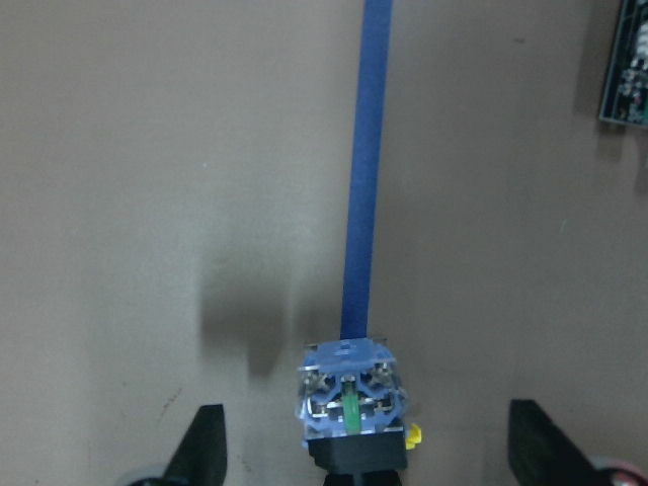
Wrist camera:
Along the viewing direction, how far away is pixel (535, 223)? About 0.174 m.
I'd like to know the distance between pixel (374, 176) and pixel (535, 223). Looks like 0.062 m.
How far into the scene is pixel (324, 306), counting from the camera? Looks like 0.178 m.
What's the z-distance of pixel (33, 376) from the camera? The camera is 0.182 m from pixel (33, 376).
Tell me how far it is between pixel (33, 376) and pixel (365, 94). Around 0.166 m.
